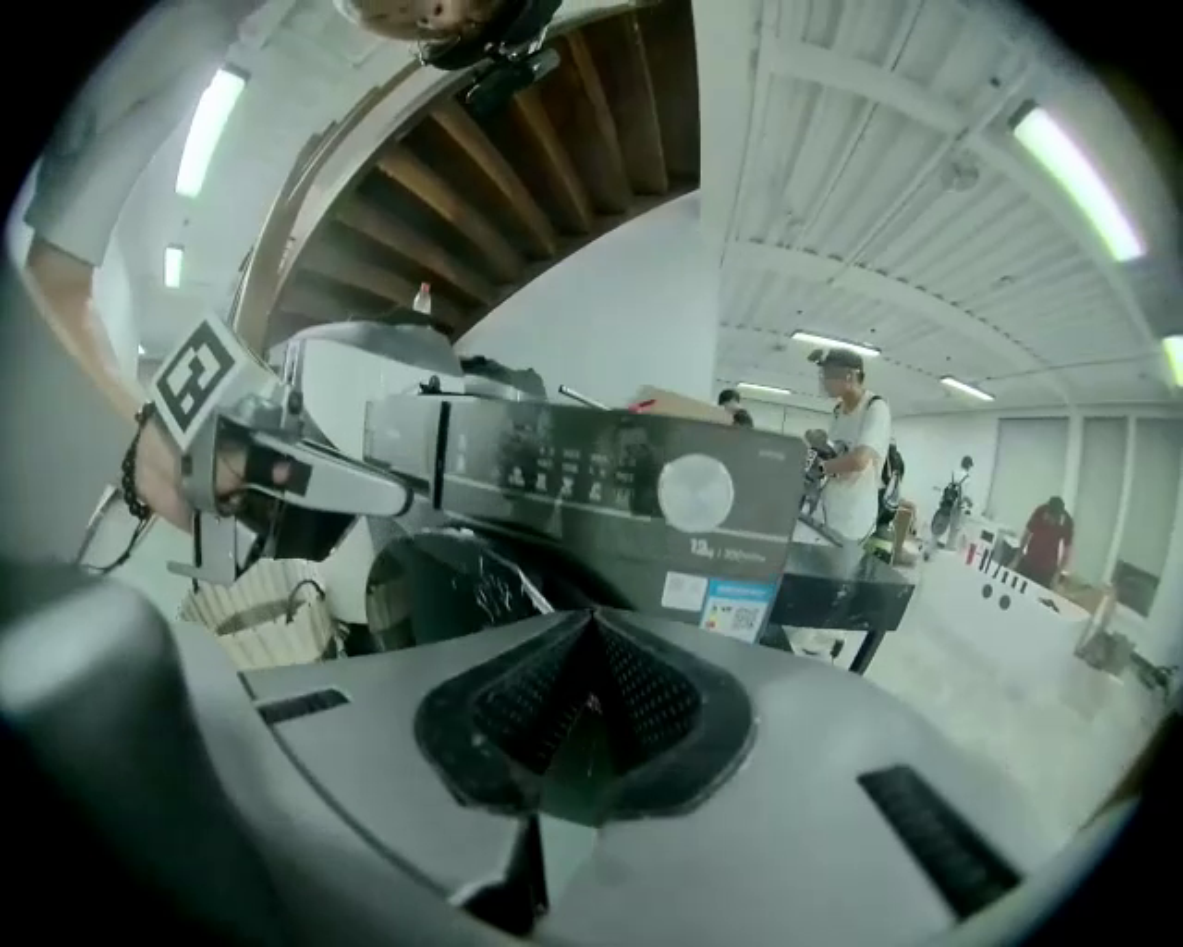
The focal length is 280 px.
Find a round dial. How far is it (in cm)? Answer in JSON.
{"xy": [701, 491], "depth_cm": 22.8}
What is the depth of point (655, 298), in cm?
156.9
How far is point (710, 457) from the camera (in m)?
0.239
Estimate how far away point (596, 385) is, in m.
1.731
